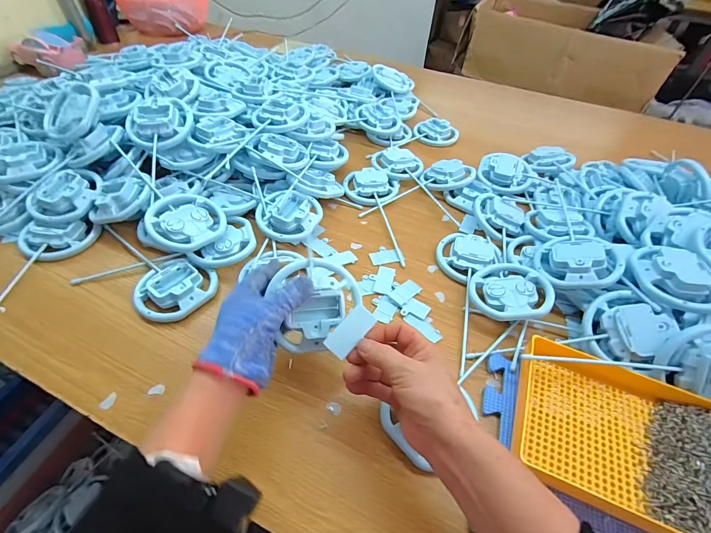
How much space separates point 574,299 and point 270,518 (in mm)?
467

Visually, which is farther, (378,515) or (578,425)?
(578,425)

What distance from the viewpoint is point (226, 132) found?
1.947 feet

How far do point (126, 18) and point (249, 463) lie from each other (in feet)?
5.83

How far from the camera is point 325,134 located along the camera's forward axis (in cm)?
66.7

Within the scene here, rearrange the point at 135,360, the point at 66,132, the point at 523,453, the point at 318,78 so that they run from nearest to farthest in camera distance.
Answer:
the point at 523,453 → the point at 135,360 → the point at 66,132 → the point at 318,78

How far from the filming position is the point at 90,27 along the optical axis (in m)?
1.20

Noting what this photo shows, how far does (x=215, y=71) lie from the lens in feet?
2.55

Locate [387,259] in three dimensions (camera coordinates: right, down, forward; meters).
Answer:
(0.051, -0.012, 0.539)

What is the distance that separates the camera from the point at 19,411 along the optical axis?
0.76 m

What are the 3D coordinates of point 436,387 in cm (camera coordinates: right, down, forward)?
(6.4, 9.5, 26.6)

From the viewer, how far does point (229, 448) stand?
13.19 inches

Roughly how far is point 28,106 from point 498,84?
169.2 cm

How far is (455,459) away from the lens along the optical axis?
253mm

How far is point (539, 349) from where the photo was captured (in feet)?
1.29

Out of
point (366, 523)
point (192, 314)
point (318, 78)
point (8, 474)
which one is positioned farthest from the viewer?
point (318, 78)

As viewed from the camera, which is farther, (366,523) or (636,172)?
(636,172)

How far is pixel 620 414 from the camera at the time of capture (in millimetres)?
378

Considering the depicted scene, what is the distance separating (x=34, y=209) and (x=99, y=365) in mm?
312

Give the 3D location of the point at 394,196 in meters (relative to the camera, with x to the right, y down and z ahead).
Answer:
(0.074, -0.135, 0.647)

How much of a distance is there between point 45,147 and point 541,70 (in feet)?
5.55

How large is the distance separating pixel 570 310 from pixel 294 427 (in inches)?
16.24

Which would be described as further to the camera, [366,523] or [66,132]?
[66,132]
